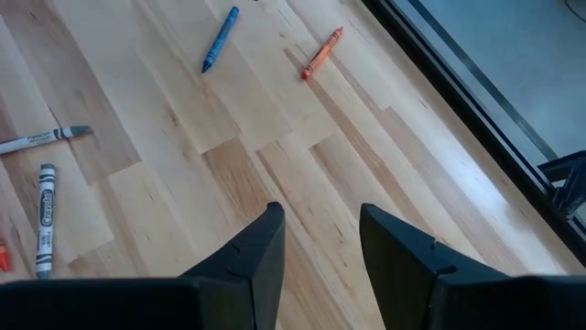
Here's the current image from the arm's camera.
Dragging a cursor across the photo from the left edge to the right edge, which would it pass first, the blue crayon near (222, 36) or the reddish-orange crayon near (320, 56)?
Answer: the blue crayon
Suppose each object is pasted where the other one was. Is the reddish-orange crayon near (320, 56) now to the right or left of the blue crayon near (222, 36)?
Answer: left
